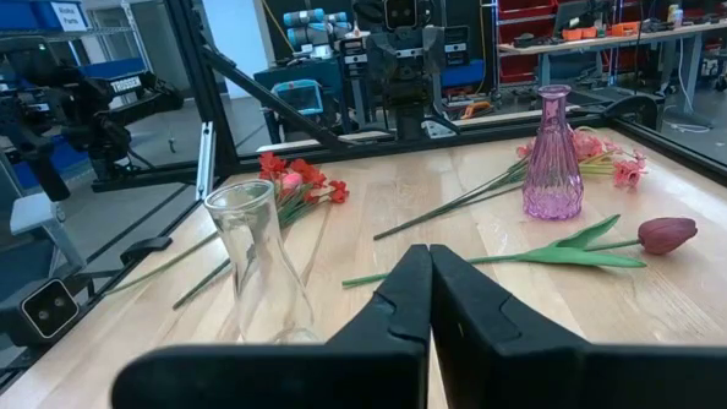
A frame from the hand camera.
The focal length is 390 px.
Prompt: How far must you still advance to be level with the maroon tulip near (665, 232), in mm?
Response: Looks like 222 millimetres.

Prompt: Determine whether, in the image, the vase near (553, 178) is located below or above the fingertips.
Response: In the image, the vase near (553, 178) is above the fingertips.

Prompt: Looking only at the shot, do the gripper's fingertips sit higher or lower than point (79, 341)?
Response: In the shot, the gripper's fingertips appear higher than point (79, 341).

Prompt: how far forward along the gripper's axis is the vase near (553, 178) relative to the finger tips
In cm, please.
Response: Approximately 31.7 centimetres.

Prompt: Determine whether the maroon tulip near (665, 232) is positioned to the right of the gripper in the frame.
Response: yes

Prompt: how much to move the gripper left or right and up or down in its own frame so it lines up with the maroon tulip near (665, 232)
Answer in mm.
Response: Move 235 millimetres to the right and 102 millimetres down.

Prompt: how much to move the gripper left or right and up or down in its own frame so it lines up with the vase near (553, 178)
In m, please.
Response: The sideways and vertical offset from the gripper's axis to the vase near (553, 178) is 0.167 metres to the right and 0.083 metres down.

